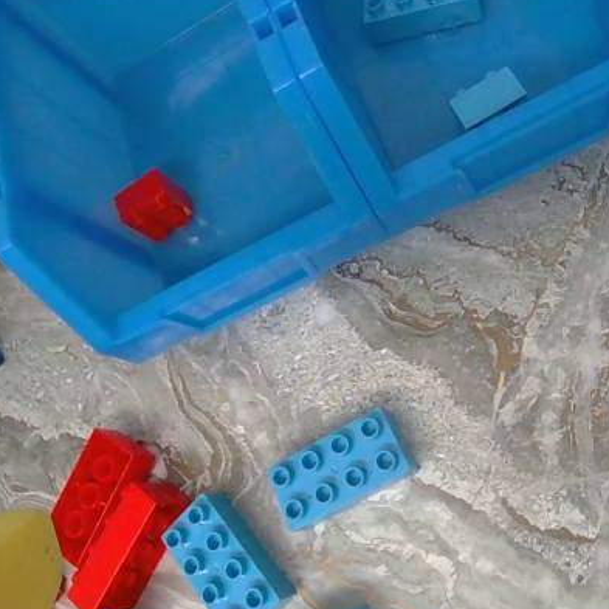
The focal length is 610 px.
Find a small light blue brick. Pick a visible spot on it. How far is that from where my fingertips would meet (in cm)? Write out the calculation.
Where the fingertips would meet: pixel (349, 532), depth ≈ 9.3 cm
Small light blue brick: pixel (363, 457), depth ≈ 27.4 cm
Ahead = object depth - fingertip depth = 27.4 - 9.3 = 18.1 cm
Right of the fingertips ≈ 0.8 cm
Down from the fingertips ≈ 3.5 cm
Total distance = √(ahead² + right² + down²) = √(18.1² + 0.8² + 3.5²) = 18.5 cm
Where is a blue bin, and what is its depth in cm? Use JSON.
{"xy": [121, 65], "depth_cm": 41.9}
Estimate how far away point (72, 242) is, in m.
0.295
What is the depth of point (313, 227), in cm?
27.4
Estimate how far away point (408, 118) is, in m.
0.334
